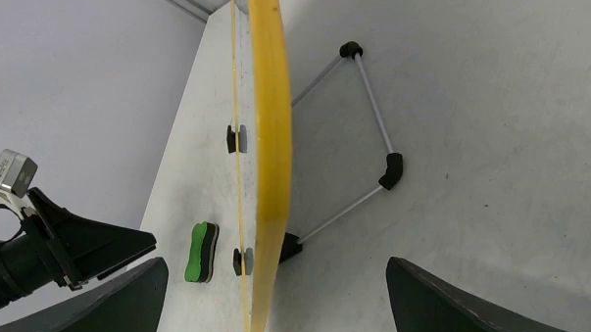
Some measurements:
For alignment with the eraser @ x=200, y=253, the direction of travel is left.
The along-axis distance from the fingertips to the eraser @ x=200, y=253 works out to 17.6 cm.
